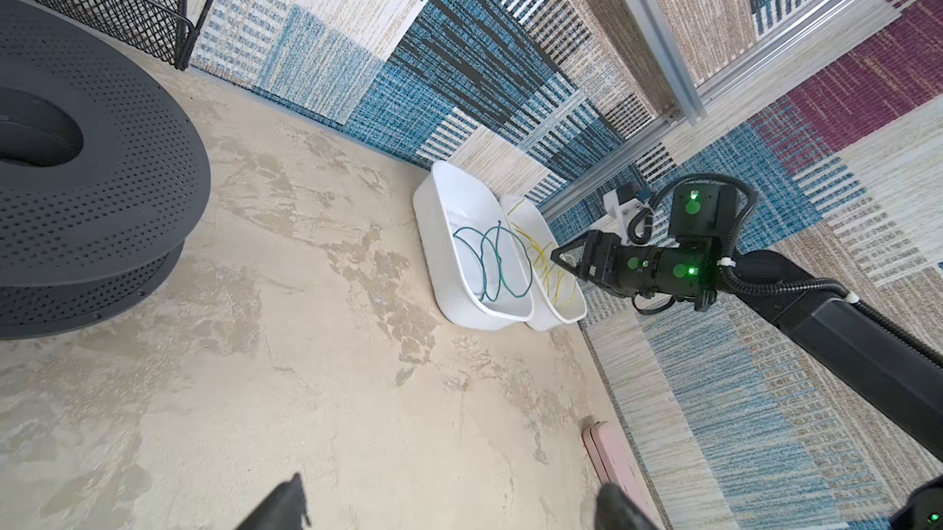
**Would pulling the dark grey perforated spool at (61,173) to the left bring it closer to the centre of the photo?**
no

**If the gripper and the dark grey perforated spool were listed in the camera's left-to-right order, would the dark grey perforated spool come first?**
yes

